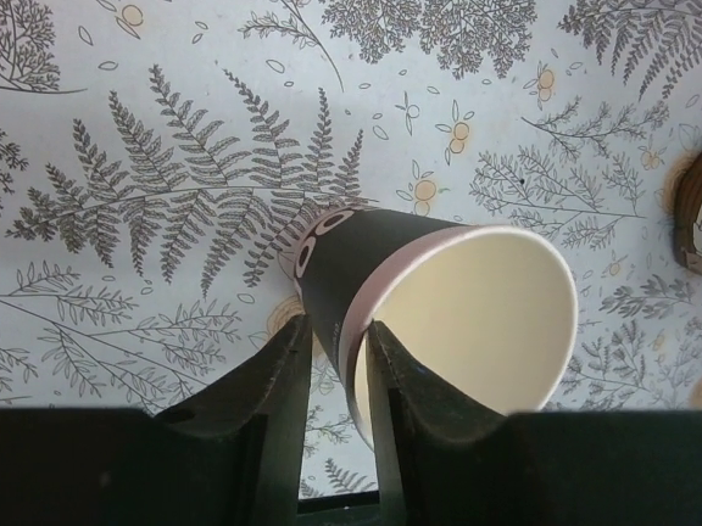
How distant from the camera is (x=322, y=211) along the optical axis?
239mm

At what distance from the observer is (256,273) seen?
0.770 ft

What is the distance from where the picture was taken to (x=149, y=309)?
219 millimetres

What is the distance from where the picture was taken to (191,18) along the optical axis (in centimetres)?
19.2

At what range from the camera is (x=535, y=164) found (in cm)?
28.4

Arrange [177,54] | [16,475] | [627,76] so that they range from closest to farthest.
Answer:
[16,475] < [177,54] < [627,76]

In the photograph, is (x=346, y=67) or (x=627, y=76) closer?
(x=346, y=67)

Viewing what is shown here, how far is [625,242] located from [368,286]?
0.270 m

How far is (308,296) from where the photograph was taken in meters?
0.197

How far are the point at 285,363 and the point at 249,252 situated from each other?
0.449 ft

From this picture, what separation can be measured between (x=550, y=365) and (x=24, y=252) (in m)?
0.213

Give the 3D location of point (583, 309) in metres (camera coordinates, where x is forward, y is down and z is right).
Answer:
(0.339, 0.033, 0.164)

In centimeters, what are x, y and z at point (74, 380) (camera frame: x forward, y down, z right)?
(21.5, 5.4, -12.7)

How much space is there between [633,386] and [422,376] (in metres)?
0.379

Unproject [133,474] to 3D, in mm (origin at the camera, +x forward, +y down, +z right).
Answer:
(31, 14, -15)

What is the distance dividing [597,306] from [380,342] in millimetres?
284

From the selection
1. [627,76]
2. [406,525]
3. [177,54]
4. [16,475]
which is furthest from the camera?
[627,76]

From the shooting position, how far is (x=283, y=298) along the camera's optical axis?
0.245m

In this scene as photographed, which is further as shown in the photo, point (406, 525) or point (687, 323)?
point (687, 323)

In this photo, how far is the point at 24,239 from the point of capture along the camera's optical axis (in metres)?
0.191

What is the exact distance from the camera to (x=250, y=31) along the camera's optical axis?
202 mm

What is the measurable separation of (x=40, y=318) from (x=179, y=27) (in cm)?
13.6

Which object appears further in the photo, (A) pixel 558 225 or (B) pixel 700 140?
(B) pixel 700 140
